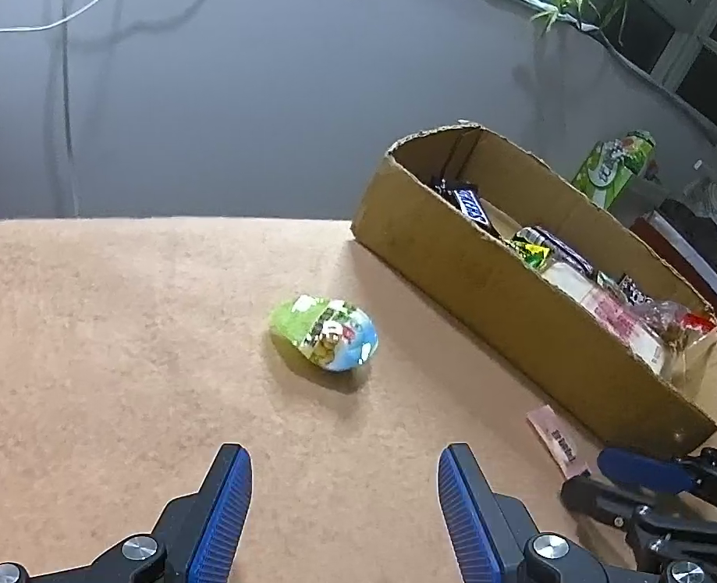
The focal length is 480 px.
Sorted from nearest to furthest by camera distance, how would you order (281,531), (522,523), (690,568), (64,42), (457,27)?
(690,568) < (522,523) < (281,531) < (64,42) < (457,27)

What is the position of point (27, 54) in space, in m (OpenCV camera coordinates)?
(-0.406, -0.308, 0.441)

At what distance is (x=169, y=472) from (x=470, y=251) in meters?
0.181

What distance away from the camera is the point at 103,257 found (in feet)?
0.714

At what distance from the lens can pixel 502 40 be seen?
66.4cm

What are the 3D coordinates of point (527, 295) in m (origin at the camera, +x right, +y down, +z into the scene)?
(0.088, 0.001, 0.240)

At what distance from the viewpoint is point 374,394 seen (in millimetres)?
221

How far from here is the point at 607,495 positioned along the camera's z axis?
0.190m

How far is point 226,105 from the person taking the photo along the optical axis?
609 mm

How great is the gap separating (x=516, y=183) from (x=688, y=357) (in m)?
0.203

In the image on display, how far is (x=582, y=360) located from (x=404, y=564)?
0.143 meters

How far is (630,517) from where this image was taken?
172 mm

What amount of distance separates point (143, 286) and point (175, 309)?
2.1 cm

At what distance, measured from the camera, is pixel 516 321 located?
254mm

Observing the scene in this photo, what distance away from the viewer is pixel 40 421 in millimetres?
150

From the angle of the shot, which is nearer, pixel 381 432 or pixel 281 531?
pixel 281 531

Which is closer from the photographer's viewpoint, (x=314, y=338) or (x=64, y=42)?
(x=314, y=338)

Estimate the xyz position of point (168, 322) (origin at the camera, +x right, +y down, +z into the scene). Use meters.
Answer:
(-0.086, 0.013, 0.207)

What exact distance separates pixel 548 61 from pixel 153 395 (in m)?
0.805

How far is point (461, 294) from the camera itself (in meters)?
0.270

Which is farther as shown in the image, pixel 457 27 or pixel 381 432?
pixel 457 27

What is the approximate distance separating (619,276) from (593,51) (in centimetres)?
59.2

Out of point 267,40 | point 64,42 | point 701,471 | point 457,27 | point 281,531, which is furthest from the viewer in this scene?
point 457,27
